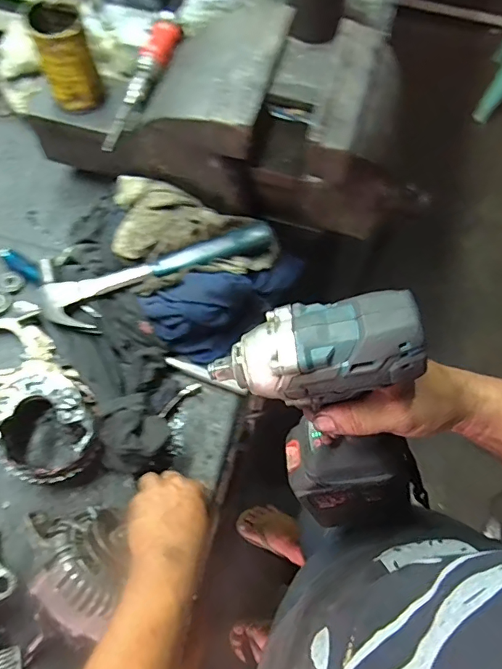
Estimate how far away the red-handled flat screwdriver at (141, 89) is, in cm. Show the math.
Opposite edges: (175, 19), (101, 147)
Physical size across the line of sight ≈ 18.7 cm
Size in the image = sqrt((175 - 101)^2 + (147 - 19)^2) = 148 px
Focal length ≈ 470 px
Distance from the camera = focal length * physical size / size in the image = 470 * 18.7 / 148 = 59.4 cm
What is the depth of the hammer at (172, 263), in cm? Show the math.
Opposite edges: (40, 306), (275, 242)
Physical size across the line of sight ≈ 34.2 cm
Size in the image = sqrt((275 - 40)^2 + (306 - 242)^2) = 244 px
Distance from the camera = focal length * physical size / size in the image = 470 * 34.2 / 244 = 65.9 cm
